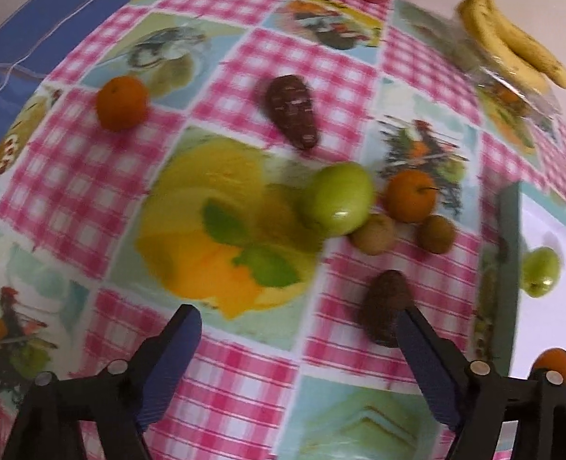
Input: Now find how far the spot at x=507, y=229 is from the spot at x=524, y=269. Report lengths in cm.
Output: 3.9cm.
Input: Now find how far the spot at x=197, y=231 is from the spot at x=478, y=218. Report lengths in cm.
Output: 22.0cm.
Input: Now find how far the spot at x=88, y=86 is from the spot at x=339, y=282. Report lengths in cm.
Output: 24.8cm.
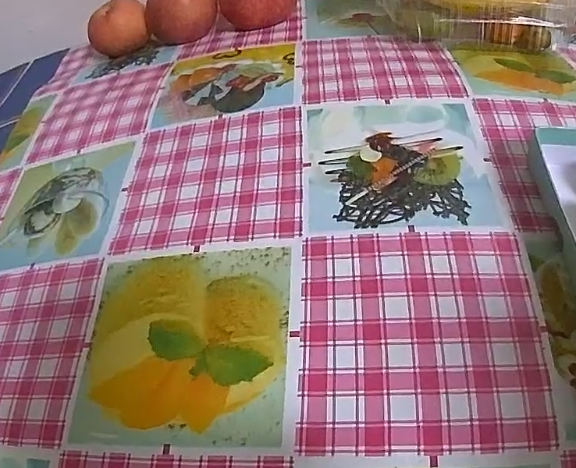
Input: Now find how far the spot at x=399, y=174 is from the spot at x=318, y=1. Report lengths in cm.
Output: 30.8cm.
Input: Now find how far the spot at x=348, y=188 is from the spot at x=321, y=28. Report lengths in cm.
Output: 24.0cm.
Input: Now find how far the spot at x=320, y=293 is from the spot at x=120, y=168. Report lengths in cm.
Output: 19.3cm.
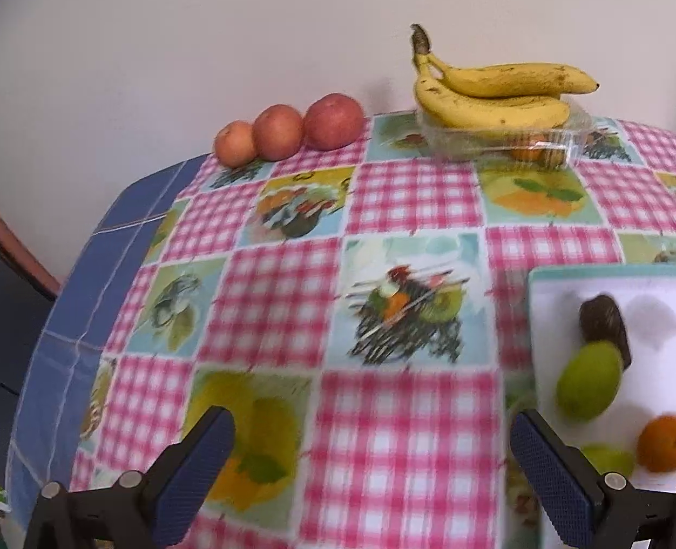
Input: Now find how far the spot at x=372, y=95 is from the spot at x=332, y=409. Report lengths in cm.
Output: 41.7cm.
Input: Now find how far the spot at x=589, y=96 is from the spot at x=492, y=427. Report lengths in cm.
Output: 45.9cm.
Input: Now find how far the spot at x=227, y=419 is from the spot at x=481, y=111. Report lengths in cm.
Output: 31.5cm.
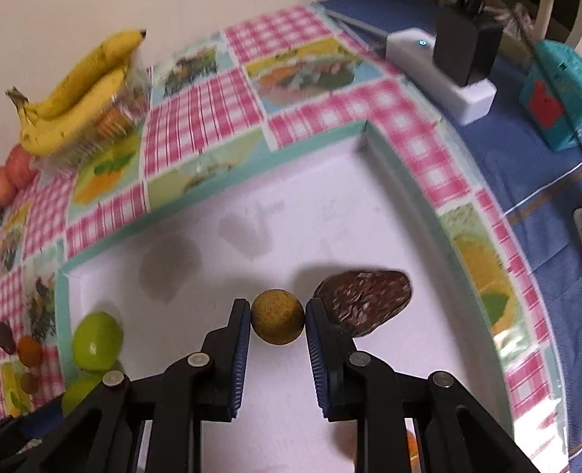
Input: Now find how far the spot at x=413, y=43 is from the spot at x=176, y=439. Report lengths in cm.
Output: 31.5cm.
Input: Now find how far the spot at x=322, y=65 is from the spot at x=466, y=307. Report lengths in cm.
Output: 24.5cm.
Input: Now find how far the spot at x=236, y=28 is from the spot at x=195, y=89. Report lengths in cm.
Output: 13.6cm.
